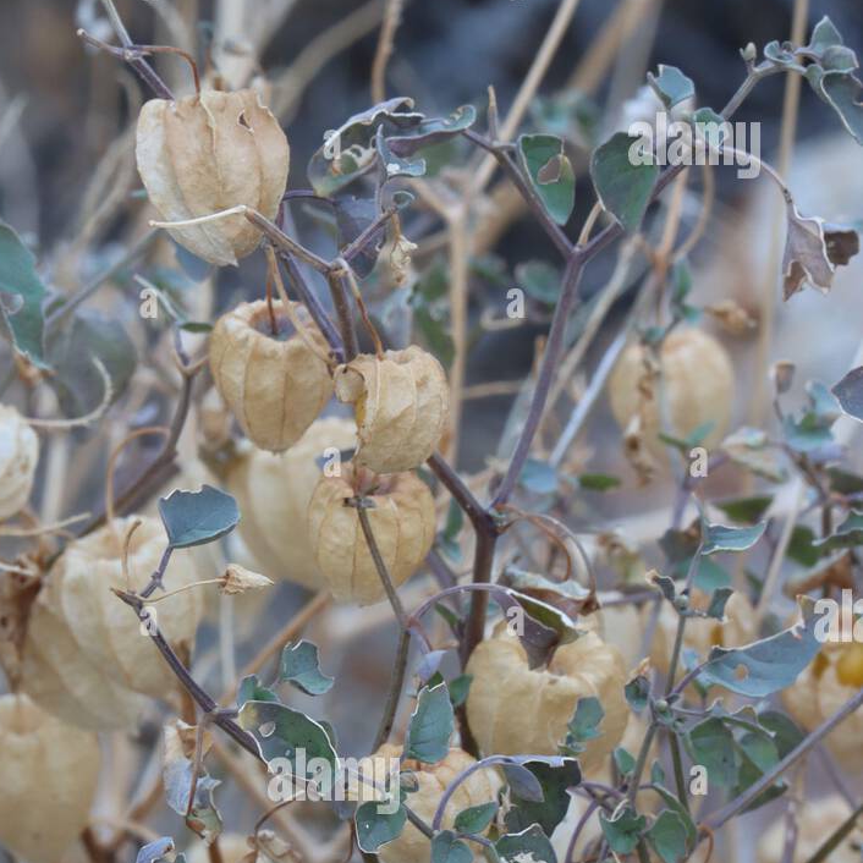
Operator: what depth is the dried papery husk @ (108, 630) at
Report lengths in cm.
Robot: I'd say 38.8 centimetres.
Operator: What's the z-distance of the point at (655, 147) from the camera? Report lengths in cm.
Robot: It's about 35.1 centimetres away.
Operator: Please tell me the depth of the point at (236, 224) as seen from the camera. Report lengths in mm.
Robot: It's roughly 348 millimetres from the lens.
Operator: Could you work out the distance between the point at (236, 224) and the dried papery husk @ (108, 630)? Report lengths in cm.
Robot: Somewhere around 6.6 centimetres.
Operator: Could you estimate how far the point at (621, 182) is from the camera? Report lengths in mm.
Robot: Estimated at 353 millimetres.
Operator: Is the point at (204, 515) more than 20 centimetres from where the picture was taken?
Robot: yes
